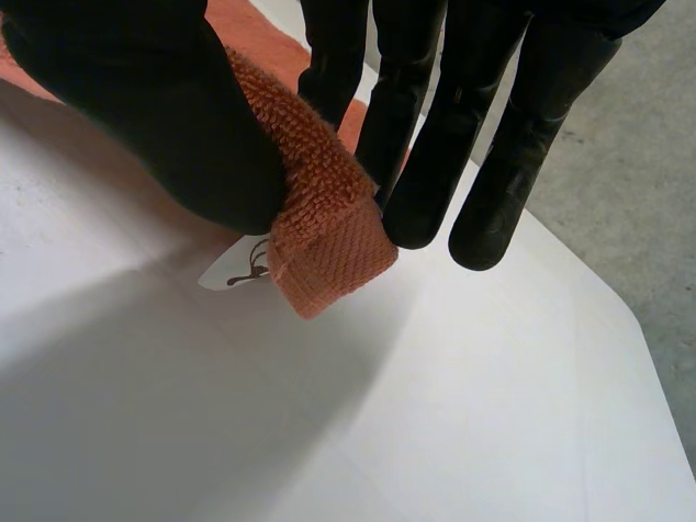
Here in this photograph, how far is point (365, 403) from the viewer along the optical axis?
0.180m

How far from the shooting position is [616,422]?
315mm

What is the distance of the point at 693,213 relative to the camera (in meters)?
0.540

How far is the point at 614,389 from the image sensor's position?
0.355 m

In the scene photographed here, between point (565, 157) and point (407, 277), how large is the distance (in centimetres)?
42.8

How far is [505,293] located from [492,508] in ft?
0.622

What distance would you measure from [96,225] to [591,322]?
0.444 m

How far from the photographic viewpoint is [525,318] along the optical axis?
1.095ft

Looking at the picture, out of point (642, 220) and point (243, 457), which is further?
point (642, 220)

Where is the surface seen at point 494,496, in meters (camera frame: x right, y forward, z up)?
(0.064, 0.189, -0.103)

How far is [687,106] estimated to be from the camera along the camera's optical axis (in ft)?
1.662

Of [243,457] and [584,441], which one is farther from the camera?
[584,441]

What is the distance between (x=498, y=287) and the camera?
0.345 metres

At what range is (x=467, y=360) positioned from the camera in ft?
0.801

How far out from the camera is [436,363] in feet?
0.739

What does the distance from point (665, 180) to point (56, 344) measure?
2.132ft

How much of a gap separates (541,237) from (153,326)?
0.518m

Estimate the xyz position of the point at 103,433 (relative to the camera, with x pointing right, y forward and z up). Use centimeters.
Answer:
(-6.7, 11.7, -4.7)

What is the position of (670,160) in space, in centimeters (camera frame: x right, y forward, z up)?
(39.8, 53.1, 12.4)

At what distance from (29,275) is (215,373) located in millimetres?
65

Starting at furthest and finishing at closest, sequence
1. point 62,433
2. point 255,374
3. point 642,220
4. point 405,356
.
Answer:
point 642,220
point 405,356
point 255,374
point 62,433

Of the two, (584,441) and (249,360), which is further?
(584,441)

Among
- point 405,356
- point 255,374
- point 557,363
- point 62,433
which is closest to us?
point 62,433
